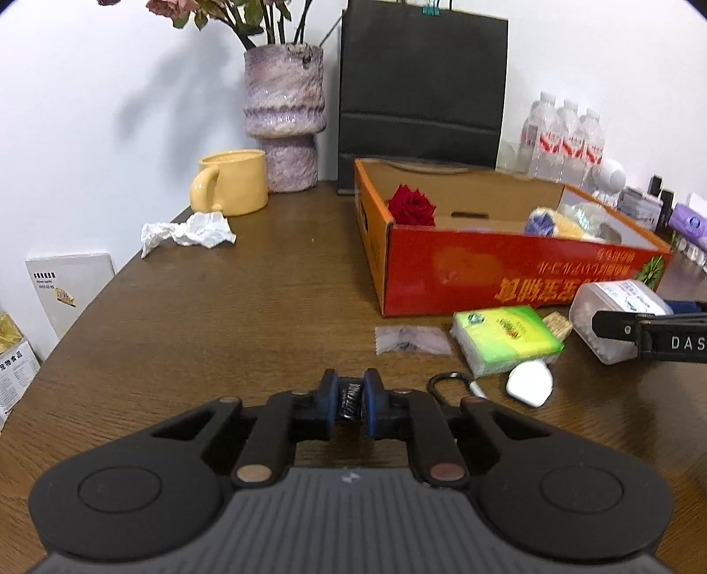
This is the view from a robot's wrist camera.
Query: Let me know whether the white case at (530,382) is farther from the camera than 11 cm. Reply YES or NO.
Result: YES
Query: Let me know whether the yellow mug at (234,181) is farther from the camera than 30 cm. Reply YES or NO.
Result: YES
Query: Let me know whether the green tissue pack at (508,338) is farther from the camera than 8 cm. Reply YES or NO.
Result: YES
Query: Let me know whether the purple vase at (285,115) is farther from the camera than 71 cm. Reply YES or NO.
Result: NO
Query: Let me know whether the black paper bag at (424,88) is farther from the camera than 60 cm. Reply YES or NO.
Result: NO
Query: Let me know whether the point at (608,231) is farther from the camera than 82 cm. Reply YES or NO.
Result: NO
